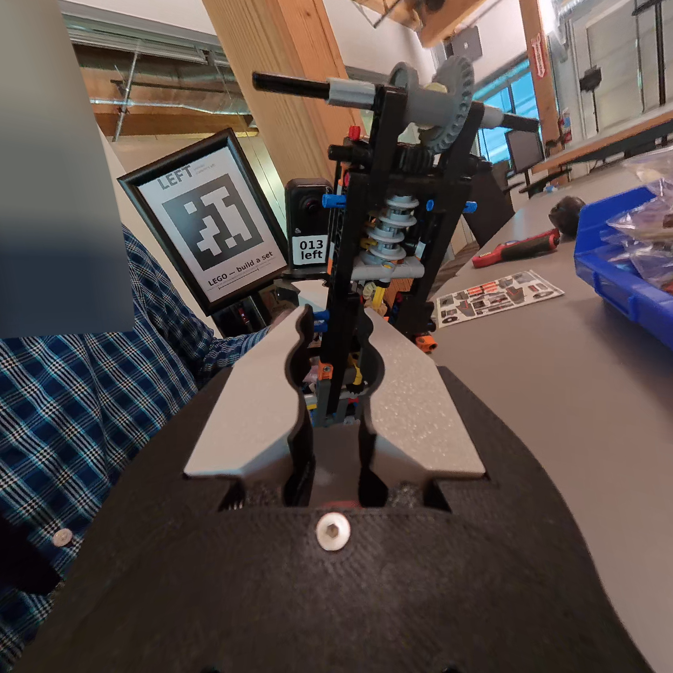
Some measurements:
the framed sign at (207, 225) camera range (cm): 61.3
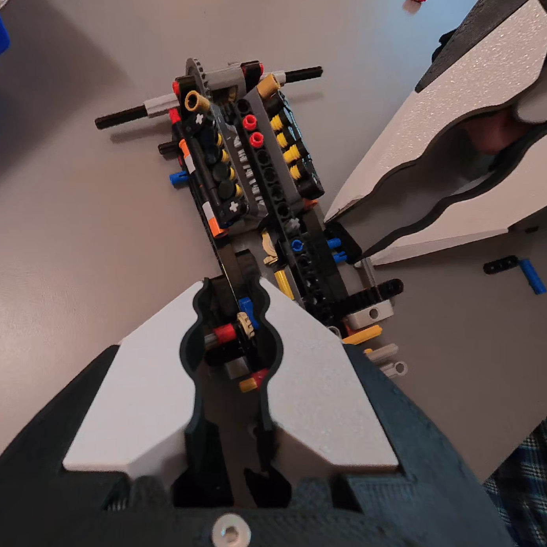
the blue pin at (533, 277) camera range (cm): 22.0
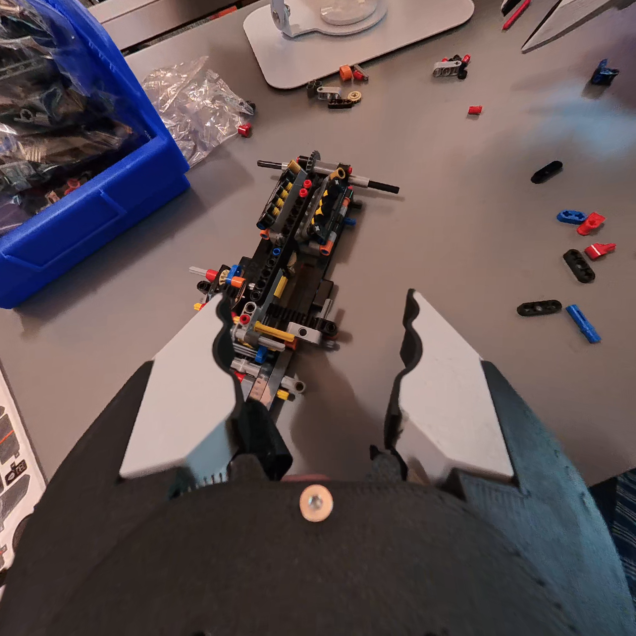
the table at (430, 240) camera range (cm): 19.6
